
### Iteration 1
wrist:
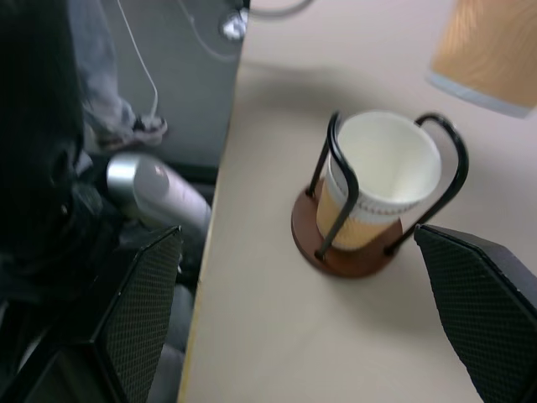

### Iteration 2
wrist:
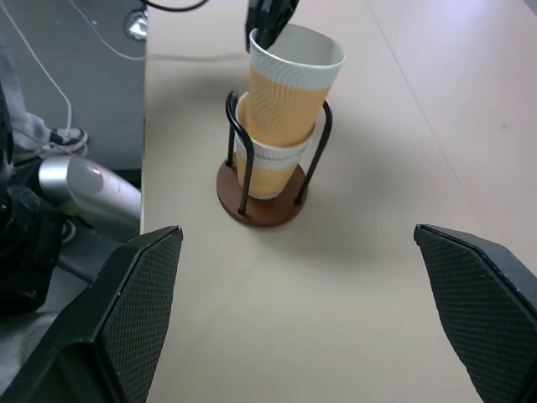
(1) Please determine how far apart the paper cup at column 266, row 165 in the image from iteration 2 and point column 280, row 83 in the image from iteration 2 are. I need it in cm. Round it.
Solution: 8
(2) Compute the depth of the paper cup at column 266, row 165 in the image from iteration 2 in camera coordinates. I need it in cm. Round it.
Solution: 29
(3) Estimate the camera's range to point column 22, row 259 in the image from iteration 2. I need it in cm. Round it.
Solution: 38
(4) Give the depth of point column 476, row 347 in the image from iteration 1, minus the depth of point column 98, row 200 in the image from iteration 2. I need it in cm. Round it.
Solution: -43
